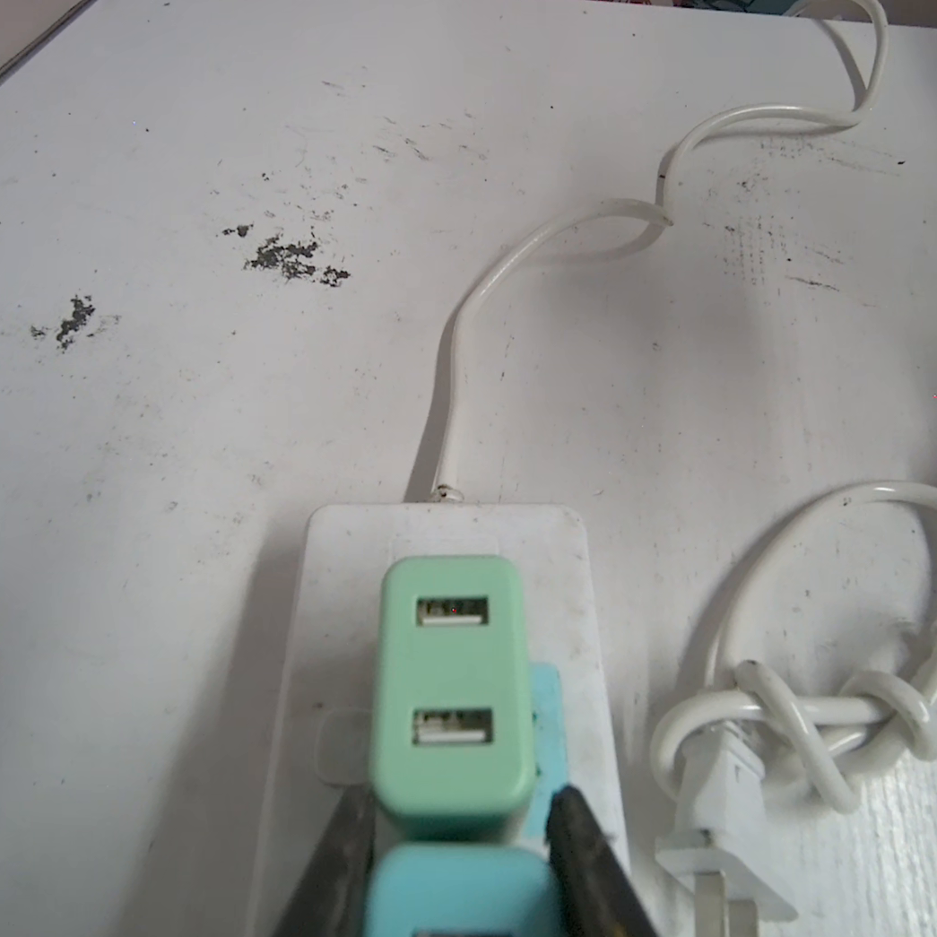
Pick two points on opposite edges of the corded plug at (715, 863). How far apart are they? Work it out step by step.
Physical size ≈ 2.1 cm
Opposite edges: (670, 874), (768, 852)
Size in the image = √((768 − 670)² + (874 − 852)²) = 100 px
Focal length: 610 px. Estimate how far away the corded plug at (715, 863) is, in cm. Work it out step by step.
Depth = focal length × physical size ÷ size in the image = 610 × 2.1 ÷ 100 = 12.8 cm
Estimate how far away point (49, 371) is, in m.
0.236
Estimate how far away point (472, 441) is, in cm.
21.7
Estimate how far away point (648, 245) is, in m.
0.275
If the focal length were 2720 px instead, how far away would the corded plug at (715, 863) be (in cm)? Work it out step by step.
Depth = focal length × physical size ÷ size in the image = 2720 × 2.1 ÷ 100 = 57.1 cm
